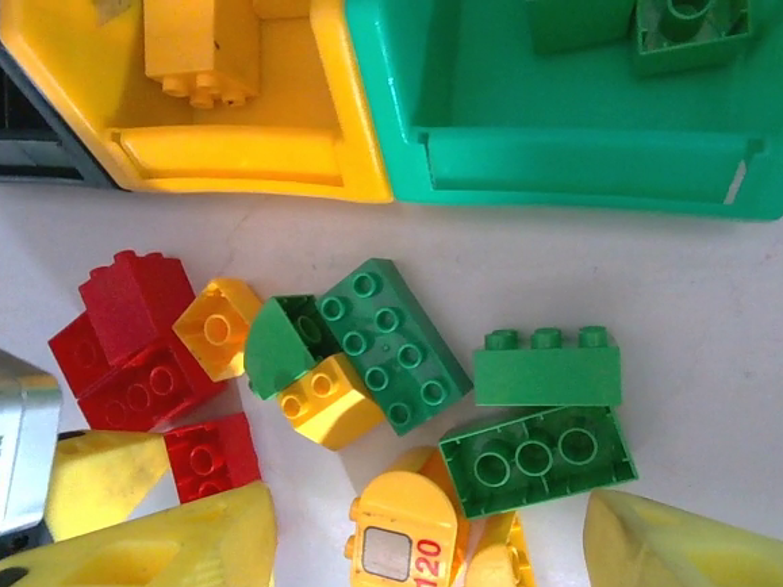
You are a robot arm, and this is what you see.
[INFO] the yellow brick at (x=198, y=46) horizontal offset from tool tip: Left 0.088 m.
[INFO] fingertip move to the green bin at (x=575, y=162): Right 0.043 m, up 0.044 m, forward 0.095 m.
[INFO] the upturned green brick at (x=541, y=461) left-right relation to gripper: Right.
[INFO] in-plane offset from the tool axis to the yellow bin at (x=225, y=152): Left 0.075 m, up 0.042 m.
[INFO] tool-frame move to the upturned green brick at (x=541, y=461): Right 0.040 m, down 0.057 m, forward 0.079 m.
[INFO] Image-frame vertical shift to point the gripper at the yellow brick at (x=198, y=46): Up.
